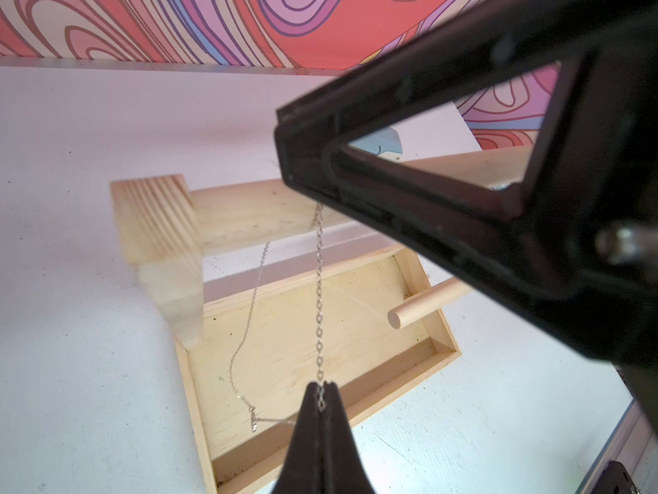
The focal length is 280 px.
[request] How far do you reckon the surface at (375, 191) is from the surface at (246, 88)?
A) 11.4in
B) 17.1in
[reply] B
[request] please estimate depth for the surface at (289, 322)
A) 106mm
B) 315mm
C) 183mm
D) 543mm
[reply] B
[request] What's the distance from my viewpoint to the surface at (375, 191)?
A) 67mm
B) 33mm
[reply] A
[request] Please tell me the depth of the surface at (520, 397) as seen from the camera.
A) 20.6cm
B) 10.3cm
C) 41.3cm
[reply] C
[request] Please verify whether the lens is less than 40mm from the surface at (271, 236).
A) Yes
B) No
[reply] B
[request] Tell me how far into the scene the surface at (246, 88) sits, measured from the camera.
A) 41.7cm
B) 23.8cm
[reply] A
